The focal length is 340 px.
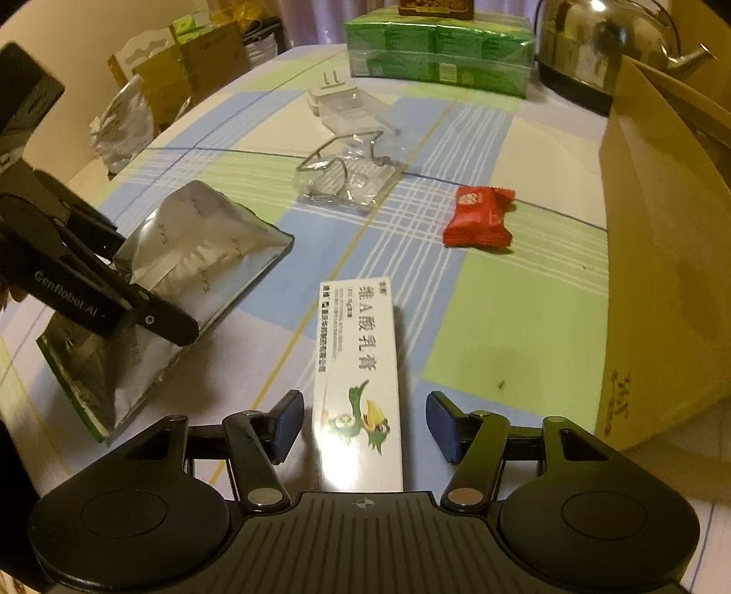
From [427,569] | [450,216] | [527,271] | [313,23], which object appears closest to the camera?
[427,569]

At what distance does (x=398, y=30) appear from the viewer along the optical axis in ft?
1.111

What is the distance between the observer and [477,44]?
31.6cm

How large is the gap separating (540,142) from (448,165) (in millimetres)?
126

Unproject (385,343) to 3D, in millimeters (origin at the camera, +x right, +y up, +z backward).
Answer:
(10, -12, -159)

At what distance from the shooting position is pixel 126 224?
29.6 centimetres

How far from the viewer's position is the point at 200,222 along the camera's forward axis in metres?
0.191

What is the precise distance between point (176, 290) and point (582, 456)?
206 millimetres

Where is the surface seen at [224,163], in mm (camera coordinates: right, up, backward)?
(-153, 168, -328)

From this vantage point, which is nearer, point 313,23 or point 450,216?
point 450,216

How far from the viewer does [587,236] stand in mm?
222

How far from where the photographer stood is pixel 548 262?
212mm

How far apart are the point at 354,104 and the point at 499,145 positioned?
180 millimetres

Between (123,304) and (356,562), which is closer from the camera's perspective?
(356,562)

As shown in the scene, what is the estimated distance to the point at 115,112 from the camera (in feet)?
2.462

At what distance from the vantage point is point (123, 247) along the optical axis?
166 millimetres

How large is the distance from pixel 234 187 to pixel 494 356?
27.3cm

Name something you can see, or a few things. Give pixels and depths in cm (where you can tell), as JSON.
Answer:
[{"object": "cardboard box", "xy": [663, 274]}, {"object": "stiff ointment box", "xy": [359, 379], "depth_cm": 15.1}]
